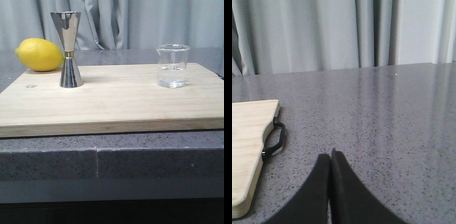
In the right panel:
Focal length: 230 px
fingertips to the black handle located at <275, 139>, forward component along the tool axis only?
0.205 m
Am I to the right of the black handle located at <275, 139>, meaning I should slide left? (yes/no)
yes
